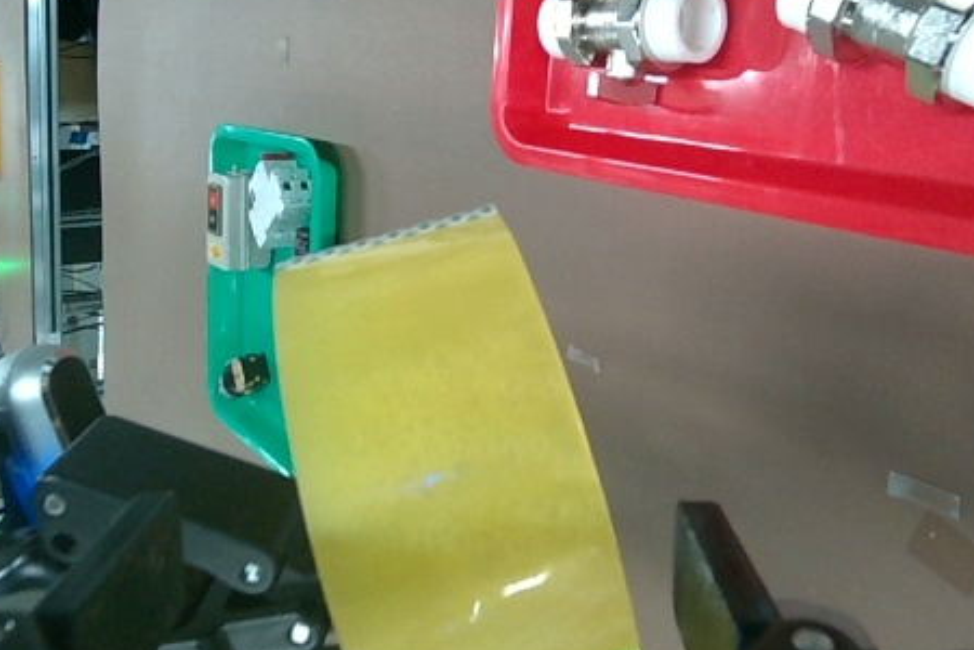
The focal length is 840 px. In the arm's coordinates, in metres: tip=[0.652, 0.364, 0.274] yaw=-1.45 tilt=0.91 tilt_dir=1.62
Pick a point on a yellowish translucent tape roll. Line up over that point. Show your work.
Yellowish translucent tape roll: at (451, 492)
Going straight down, the gripper lands at: (437, 518)
Error right in the image ≈ 0.006 m
Error up in the image ≈ 0.007 m
Image right, in the arm's axes = (cos(yaw), sin(yaw)) = (cos(-1.45), sin(-1.45)) = (0.121, -0.993)
Image up, in the arm's axes = (-sin(yaw), cos(yaw)) = (0.993, 0.121)
Move = error right × image right + error up × image up = 0.006 × (0.121, -0.993) + 0.007 × (0.993, 0.121) = (0.008, -0.005) m
Goal = tip + move = (0.652, 0.364) + (0.008, -0.005) = (0.660, 0.359) m
Distance to move = √(0.008² + (-0.005)²) = 0.009 m
Lined up to begin with (within 0.02 m)? 0.009 < 0.02, so yes
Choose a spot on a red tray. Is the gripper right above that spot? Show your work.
Red tray: at (769, 128)
Going straight down, the gripper lands at: (437, 518)
Error right in the image ≈ -0.105 m (as if seen from straight overhead; perspective puts the point's pixel right of the landing spot)
Error up in the image ≈ 0.084 m
Image right, in the arm's axes = (cos(yaw), sin(yaw)) = (cos(-1.45), sin(-1.45)) = (0.121, -0.993)
Image up, in the arm's axes = (-sin(yaw), cos(yaw)) = (0.993, 0.121)
Move = error right × image right + error up × image up = -0.105 × (0.121, -0.993) + 0.084 × (0.993, 0.121) = (0.071, 0.114) m
Goal = tip + move = (0.652, 0.364) + (0.071, 0.114) = (0.723, 0.478) m
Distance to move = √(0.071² + 0.114²) = 0.134 m
Lined up (within 0.02 m)? 0.134 ≥ 0.02, so no
